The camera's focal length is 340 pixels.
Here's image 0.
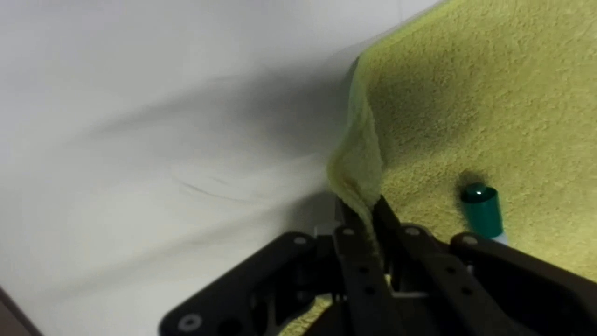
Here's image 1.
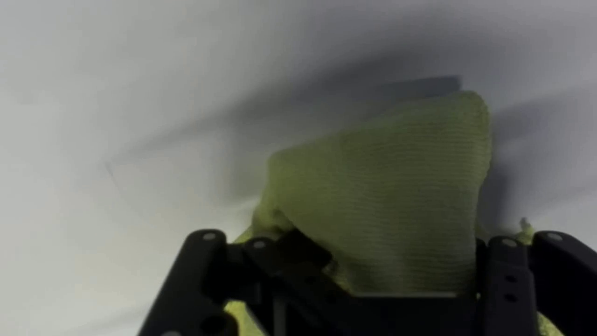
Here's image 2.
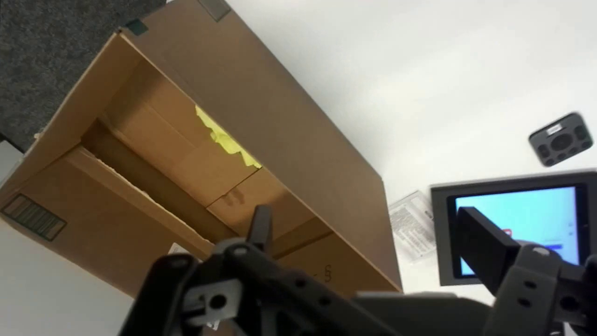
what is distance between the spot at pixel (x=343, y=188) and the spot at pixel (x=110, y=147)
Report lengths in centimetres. Approximately 44.4 cm.
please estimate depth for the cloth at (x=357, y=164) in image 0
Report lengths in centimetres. 15.8 cm, roughly.
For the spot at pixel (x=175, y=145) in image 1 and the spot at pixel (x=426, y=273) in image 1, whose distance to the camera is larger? That would be the spot at pixel (x=175, y=145) in image 1.
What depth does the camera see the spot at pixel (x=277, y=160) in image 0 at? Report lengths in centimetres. The camera is 18.6 cm from the spot at pixel (x=277, y=160) in image 0.
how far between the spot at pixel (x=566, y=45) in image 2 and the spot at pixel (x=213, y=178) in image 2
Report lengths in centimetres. Estimated: 64.4 cm.
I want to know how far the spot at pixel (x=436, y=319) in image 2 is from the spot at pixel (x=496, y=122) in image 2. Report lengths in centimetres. Around 62.1 cm, point to point.
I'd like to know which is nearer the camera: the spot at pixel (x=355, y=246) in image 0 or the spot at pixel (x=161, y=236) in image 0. Closer: the spot at pixel (x=355, y=246) in image 0
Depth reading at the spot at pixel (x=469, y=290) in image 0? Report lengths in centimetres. About 8.6 cm.
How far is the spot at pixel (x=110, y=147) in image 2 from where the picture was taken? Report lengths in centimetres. Approximately 64.0 cm.
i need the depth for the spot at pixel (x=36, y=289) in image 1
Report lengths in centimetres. Roughly 19.4 cm.
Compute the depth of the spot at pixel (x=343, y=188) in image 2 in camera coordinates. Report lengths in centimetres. Approximately 51.3 cm.
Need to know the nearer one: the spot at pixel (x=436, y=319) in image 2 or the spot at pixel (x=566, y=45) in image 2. The nearer one is the spot at pixel (x=436, y=319) in image 2.
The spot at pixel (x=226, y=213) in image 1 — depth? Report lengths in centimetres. Looks like 16.7 cm.
